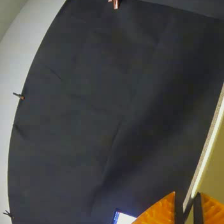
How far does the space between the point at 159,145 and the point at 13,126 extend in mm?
1034

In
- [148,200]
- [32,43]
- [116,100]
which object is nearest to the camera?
[148,200]

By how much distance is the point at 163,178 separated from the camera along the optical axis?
2.778 feet

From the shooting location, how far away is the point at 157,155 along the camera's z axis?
2.885 feet

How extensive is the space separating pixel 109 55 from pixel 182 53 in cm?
40.0

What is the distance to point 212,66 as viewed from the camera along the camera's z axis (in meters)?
0.843

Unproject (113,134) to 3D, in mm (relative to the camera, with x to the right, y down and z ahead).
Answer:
(3, 123, 994)

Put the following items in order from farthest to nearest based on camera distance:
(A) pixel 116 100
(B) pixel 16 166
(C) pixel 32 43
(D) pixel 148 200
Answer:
1. (C) pixel 32 43
2. (B) pixel 16 166
3. (A) pixel 116 100
4. (D) pixel 148 200

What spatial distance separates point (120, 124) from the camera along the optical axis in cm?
99.0

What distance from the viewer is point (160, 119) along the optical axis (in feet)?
2.982

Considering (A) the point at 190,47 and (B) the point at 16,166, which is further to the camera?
(B) the point at 16,166

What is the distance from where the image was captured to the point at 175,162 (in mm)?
838

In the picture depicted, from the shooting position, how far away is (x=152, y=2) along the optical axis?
108.7 cm

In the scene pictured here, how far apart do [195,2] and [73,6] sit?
0.962 meters

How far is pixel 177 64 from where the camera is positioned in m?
0.926

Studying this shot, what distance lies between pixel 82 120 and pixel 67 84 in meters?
0.280

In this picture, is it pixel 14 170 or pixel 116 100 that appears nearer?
pixel 116 100

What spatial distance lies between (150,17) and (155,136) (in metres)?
0.756

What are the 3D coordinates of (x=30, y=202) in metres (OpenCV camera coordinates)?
(-0.580, 0.631, 1.157)

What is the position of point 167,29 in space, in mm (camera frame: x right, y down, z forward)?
(262, -501, 995)

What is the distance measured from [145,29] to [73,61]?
477mm

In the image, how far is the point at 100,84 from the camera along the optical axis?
1097mm

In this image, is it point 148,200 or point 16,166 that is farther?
point 16,166
